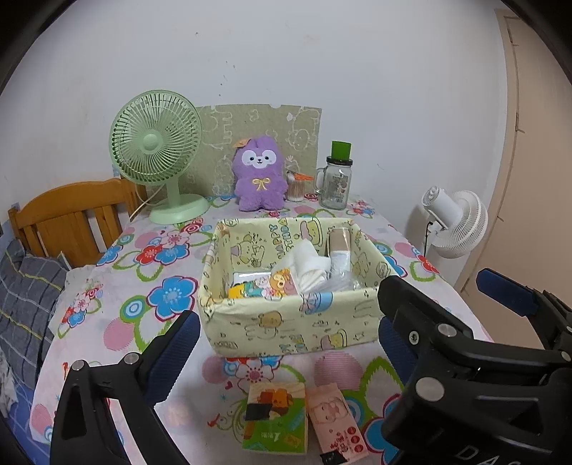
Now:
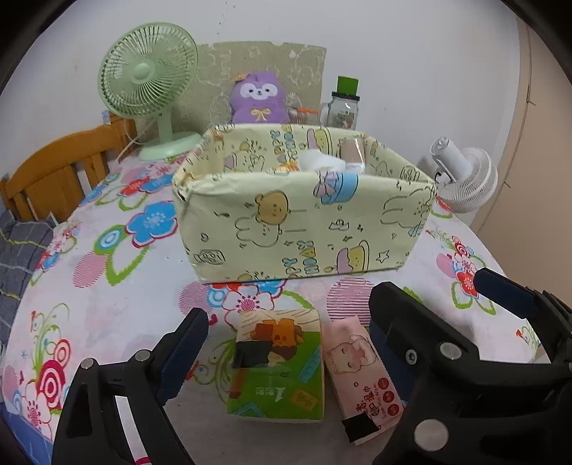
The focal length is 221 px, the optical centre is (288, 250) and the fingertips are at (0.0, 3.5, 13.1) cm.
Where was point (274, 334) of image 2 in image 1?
[273, 399]
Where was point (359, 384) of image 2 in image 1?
[333, 430]
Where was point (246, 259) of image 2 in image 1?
[252, 346]
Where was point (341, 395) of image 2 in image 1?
[319, 438]
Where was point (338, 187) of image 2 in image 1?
[317, 304]
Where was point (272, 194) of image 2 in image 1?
[270, 313]
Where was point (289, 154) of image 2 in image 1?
[285, 244]
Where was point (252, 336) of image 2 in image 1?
[258, 400]
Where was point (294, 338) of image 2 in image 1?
[287, 402]
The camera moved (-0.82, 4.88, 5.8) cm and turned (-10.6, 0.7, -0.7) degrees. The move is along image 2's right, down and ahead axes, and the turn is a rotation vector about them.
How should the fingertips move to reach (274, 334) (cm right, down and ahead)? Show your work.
Match in image 1: (273, 399)
Lens distortion: too large to triangulate
Estimated depth ≈ 12.6 cm
Right of the camera ≈ -0.8 cm
Down from the camera ≈ 5.1 cm
From the fingertips = (right, down, depth) − fingertips = (-0.8, 5.1, 12.6) − (0.0, 3.5, 13.1) = (-0.8, 1.6, -0.5) cm
Between the fingers? maybe
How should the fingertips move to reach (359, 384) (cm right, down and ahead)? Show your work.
Match in image 1: (333, 430)
Lens distortion: too large to triangulate
Estimated depth ≈ 11.7 cm
Right of the camera ≈ 4.6 cm
Down from the camera ≈ 8.6 cm
From the fingertips = (right, down, depth) − fingertips = (4.6, 8.6, 11.7) − (0.0, 3.5, 13.1) = (4.6, 5.1, -1.4) cm
Between the fingers? no
